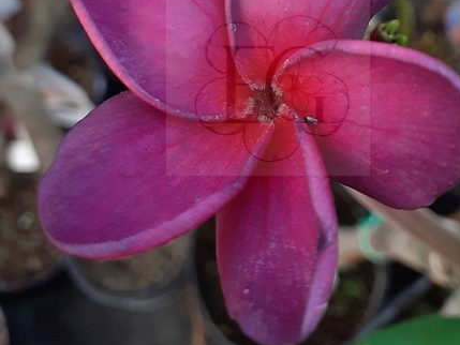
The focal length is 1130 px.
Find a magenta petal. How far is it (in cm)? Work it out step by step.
Pixel: (138, 179)
Endpoints: (40, 209), (269, 134)
Apparent size = sqrt((269 - 40)**2 + (209 - 134)**2) = 241 px
True size ~ 4.7 cm
Distance = focal length * true size / apparent size = 1130 * 4.7 / 241 = 22.0 cm
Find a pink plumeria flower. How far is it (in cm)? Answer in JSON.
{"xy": [252, 105], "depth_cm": 23.2}
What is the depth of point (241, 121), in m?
0.232
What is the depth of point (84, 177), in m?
0.221
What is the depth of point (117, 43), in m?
0.225
